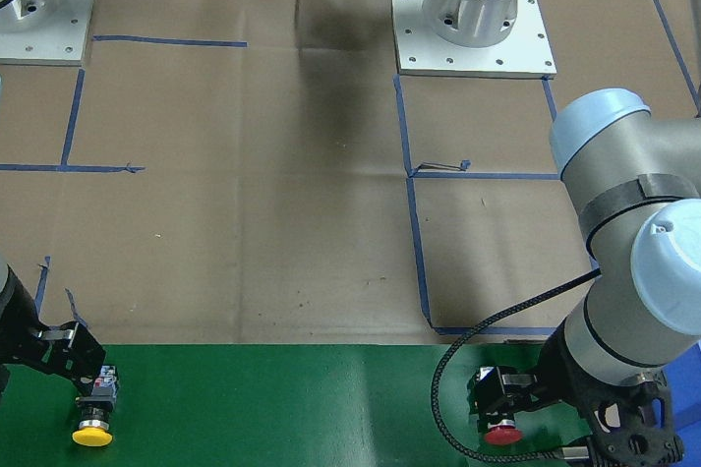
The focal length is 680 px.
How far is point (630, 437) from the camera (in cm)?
51.6
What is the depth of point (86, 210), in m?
0.936
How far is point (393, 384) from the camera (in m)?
0.763
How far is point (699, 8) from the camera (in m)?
0.551
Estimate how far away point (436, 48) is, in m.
1.088
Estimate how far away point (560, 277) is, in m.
0.906
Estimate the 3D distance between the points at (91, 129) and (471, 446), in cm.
66.7
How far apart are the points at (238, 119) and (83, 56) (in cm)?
26.6
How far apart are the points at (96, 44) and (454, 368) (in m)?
0.732
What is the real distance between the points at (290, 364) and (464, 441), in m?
0.204
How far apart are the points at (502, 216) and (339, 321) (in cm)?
28.6
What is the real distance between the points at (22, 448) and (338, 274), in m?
0.426
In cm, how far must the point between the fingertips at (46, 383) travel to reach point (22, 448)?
8.5
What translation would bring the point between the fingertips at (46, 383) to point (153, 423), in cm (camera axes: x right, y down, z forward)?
9.8, 5.2, 4.5
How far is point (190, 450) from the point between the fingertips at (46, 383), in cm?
16.1
